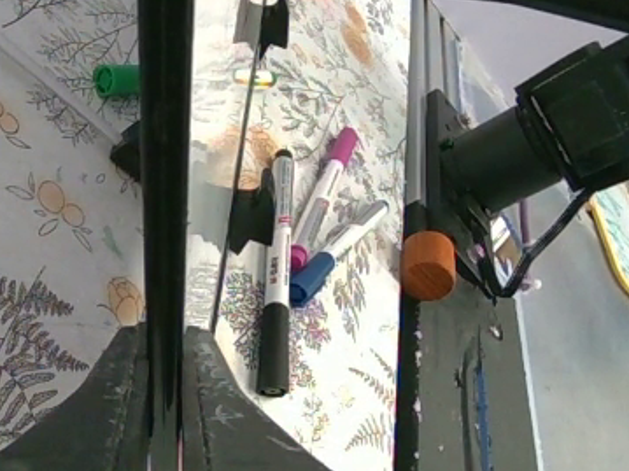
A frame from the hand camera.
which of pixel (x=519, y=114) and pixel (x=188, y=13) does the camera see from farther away pixel (x=519, y=114)
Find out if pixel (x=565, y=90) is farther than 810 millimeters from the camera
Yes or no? no
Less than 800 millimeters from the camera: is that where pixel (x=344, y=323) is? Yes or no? yes
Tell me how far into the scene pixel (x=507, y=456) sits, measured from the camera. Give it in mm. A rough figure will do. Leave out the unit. 443
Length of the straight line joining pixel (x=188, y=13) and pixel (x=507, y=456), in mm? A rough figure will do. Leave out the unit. 410
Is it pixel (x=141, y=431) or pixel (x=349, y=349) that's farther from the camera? pixel (x=349, y=349)
